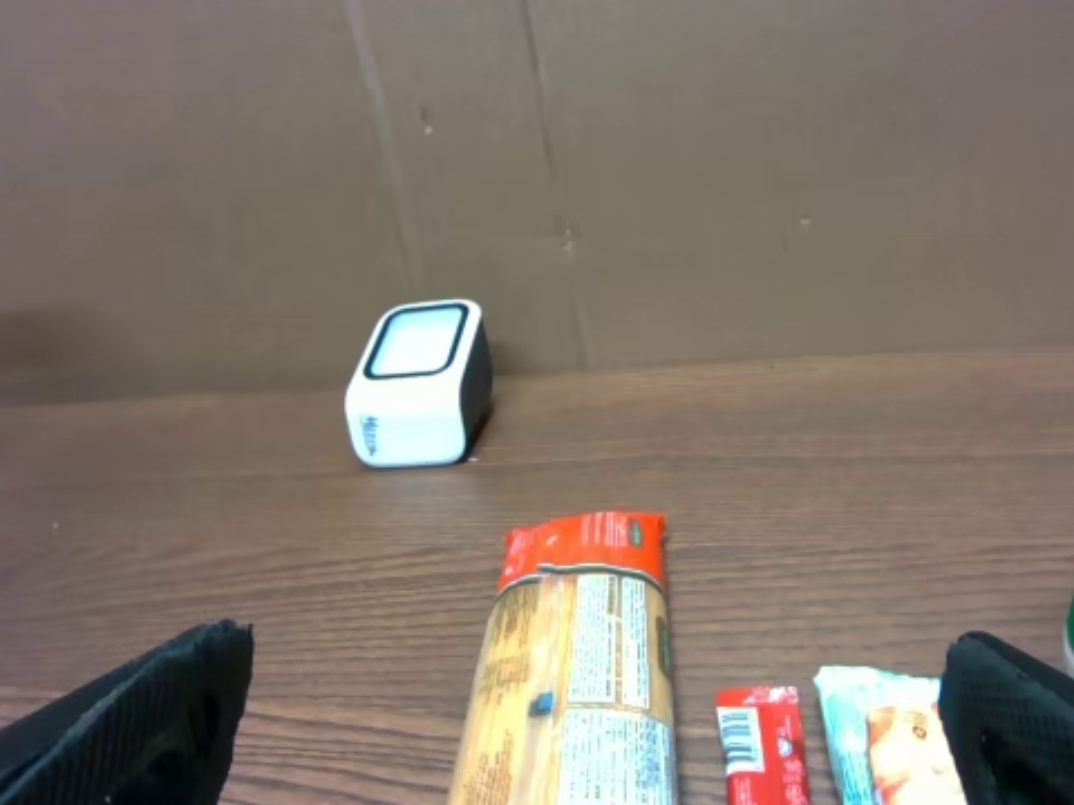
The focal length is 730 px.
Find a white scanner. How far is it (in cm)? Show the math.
Position in the image: (421, 383)
Opposite edges: (347, 384), (493, 384)
Span in pixels = 493 − 347 = 146 px
Actual span ≈ 11.1 cm
Distance = focal length × actual span / span in pixels = 730 × 11.1 / 146 = 55.5 cm
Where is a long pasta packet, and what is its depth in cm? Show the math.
Position in the image: (576, 669)
Opposite edges: (479, 657), (672, 657)
Span in pixels = 672 − 479 = 193 px
Actual span ≈ 8.4 cm
Distance = focal length × actual span / span in pixels = 730 × 8.4 / 193 = 31.8 cm
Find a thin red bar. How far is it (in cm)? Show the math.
Position in the image: (764, 745)
Opposite edges: (722, 751), (803, 743)
Span in pixels = √((803 − 722)² + (751 − 743)²) = 81 px
Actual span ≈ 3.1 cm
Distance = focal length × actual span / span in pixels = 730 × 3.1 / 81 = 27.9 cm
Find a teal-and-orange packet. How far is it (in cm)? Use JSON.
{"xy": [889, 734], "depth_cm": 23.0}
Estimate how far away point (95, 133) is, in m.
0.65
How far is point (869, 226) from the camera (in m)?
0.55
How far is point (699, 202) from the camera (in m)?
0.57
